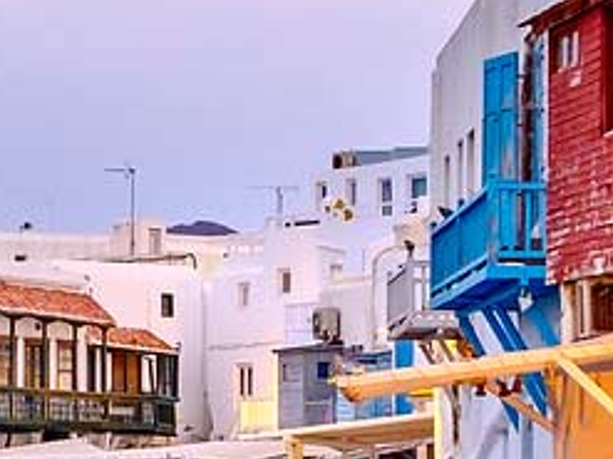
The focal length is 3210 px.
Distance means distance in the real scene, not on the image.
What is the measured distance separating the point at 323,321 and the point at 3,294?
8.60 m

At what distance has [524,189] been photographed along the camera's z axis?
24030 mm

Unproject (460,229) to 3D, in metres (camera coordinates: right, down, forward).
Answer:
(1.32, 0.00, 27.93)

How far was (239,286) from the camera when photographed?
61.9 m

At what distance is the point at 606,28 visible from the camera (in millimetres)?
20174

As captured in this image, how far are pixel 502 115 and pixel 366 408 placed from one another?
27.2 m

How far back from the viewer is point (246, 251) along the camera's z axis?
67.3 metres

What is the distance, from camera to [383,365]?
4728cm

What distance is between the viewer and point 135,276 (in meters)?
63.1

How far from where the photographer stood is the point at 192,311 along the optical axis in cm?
6306

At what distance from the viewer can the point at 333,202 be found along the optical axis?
225 ft

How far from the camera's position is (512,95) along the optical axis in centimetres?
2501

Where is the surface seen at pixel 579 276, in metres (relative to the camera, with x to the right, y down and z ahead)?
(1.76, 0.31, 20.95)

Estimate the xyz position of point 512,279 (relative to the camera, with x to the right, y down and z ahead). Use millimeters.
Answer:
(1537, 376, 24208)
